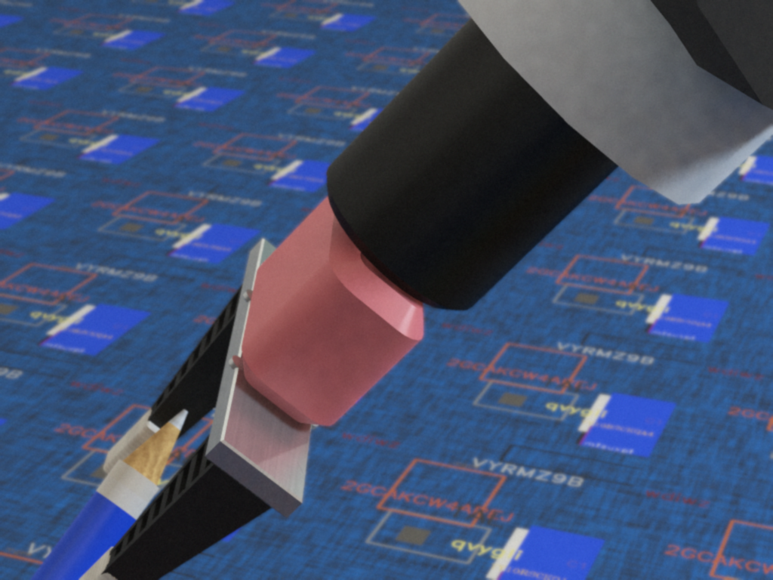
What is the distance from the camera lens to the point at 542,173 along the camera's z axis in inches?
14.39

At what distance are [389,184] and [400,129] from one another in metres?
0.01

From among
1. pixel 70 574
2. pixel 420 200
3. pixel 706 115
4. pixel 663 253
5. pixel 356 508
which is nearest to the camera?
pixel 706 115

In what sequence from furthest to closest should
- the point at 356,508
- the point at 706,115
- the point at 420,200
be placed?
1. the point at 356,508
2. the point at 420,200
3. the point at 706,115

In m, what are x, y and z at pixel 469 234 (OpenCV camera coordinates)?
(0.018, -0.012, 0.371)

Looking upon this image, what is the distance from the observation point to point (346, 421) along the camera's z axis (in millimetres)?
1327

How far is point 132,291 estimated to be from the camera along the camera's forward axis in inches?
61.48

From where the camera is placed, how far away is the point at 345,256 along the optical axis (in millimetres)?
378

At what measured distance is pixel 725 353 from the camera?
1.46 meters

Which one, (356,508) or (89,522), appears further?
(356,508)

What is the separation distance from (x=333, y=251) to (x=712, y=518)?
0.87 meters

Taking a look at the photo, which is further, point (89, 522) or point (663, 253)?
point (663, 253)

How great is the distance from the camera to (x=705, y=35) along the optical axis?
0.31 m

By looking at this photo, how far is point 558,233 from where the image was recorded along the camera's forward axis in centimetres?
173.1

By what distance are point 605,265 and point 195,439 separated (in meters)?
0.52

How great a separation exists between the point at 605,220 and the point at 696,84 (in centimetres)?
144.3

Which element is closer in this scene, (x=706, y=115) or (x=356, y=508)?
(x=706, y=115)

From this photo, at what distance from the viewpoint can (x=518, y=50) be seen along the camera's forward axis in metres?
0.34

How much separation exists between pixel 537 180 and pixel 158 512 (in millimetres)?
113

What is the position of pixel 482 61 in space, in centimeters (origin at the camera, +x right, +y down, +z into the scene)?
(2.0, -4.8, 36.4)

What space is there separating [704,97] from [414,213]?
67 mm

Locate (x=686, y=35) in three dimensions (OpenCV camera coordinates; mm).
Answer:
(56, -48, 325)

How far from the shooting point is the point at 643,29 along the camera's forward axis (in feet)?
1.09
